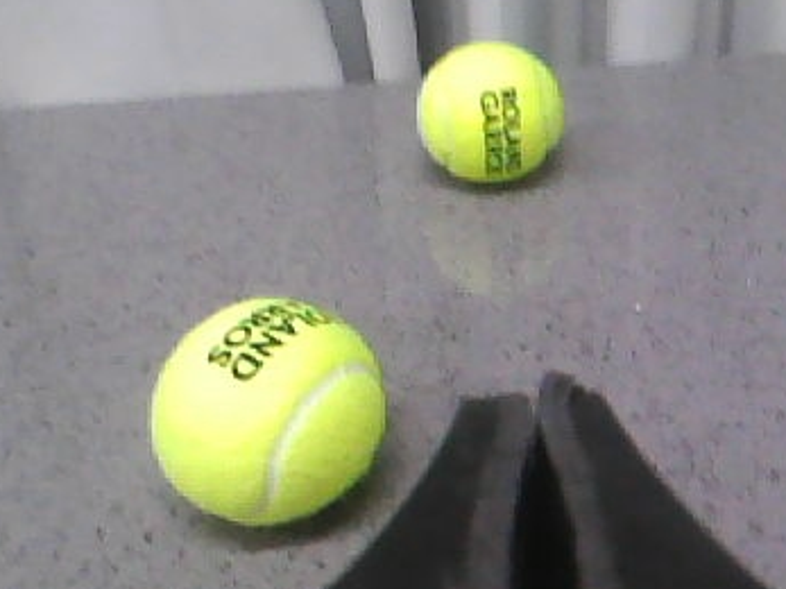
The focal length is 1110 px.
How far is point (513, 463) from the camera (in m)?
0.102
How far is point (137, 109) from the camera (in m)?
0.631
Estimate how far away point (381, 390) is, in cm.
35.1
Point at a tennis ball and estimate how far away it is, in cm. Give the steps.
Pixel: (268, 406)
Edge pixels: (152, 411), (383, 411)
Apparent span = 383 - 152 = 231 px
Actual span ≈ 6.7 cm
Distance = focal length * actual span / apparent span = 1110 * 6.7 / 231 = 32.2 cm
